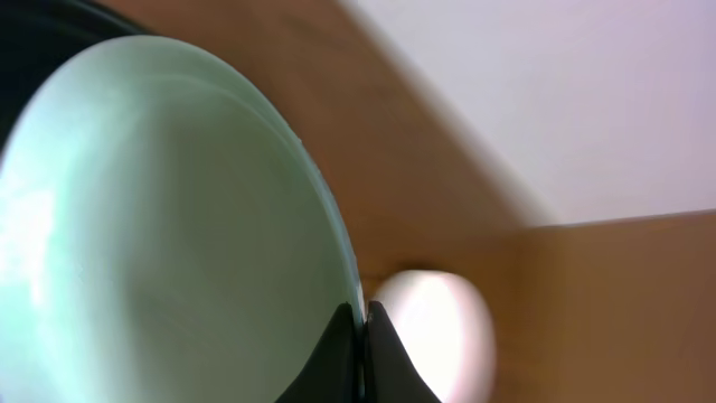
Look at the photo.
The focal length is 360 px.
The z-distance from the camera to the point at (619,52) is 431 mm.
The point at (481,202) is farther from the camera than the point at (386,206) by 193 mm.
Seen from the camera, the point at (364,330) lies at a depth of 86 mm.
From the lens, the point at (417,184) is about 541 mm away.
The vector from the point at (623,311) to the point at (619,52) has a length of 437 mm.
